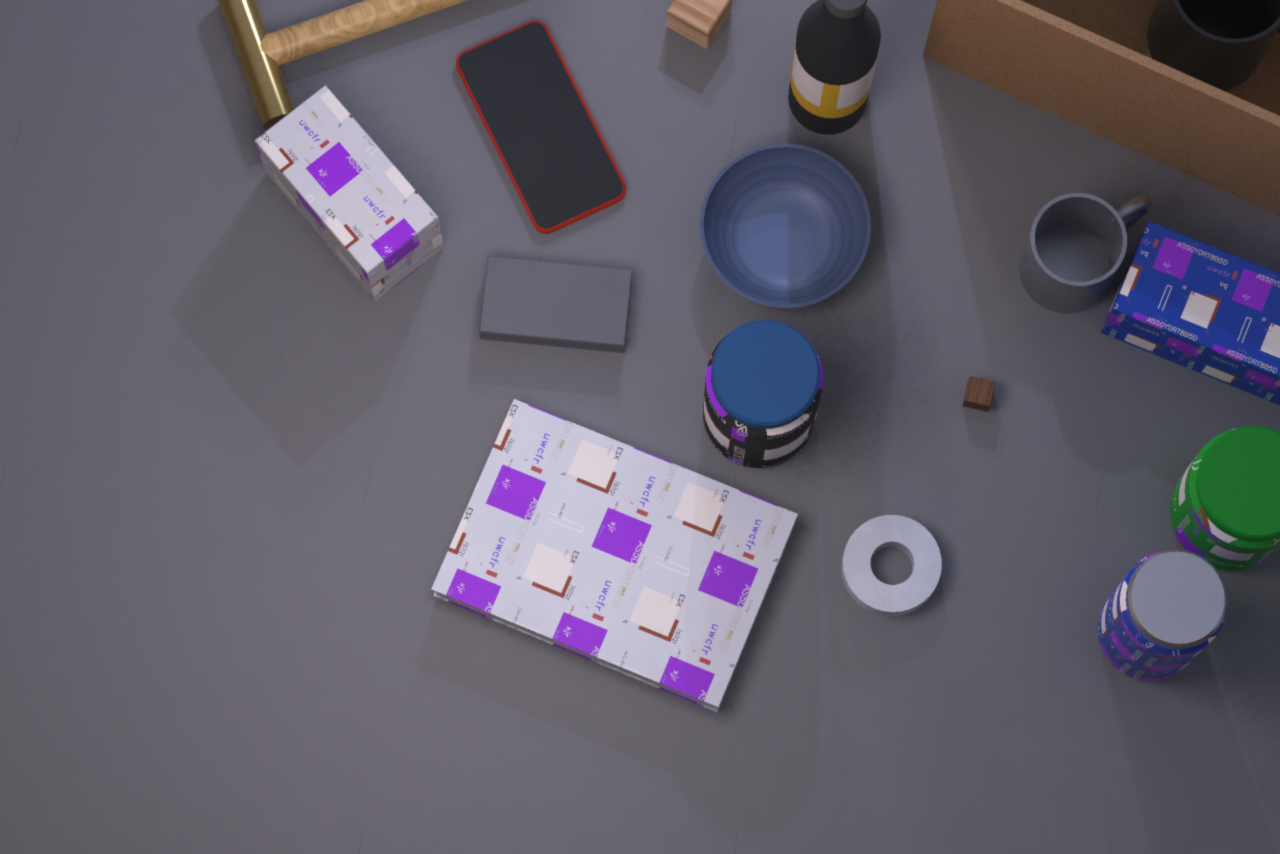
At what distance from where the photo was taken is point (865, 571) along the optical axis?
8.056 feet

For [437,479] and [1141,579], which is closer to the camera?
[1141,579]

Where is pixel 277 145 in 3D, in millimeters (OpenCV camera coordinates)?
(-263, -204, 2462)

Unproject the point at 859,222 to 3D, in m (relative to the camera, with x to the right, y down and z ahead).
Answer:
(0.162, -0.151, 2.508)

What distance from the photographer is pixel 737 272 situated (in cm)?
251.3

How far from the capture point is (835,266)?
2.514m

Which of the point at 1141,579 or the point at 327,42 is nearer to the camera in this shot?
the point at 1141,579

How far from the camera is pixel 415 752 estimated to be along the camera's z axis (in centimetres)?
244.4

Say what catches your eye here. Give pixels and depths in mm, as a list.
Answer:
- book (614,555): 2448 mm
- box (350,193): 2454 mm

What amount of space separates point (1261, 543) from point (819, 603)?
321 mm

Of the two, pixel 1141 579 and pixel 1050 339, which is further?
pixel 1050 339

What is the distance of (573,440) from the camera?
2467mm

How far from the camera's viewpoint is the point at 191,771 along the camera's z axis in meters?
2.440

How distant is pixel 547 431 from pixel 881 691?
30.7 cm

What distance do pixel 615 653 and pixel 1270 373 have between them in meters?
0.512

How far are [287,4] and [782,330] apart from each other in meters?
0.486

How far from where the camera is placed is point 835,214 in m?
2.526

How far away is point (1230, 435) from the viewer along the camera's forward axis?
2382 mm
